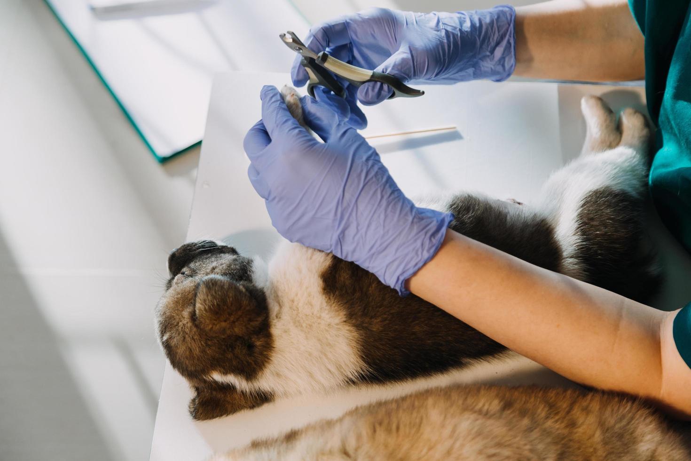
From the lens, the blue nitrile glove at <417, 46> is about 561 mm away.
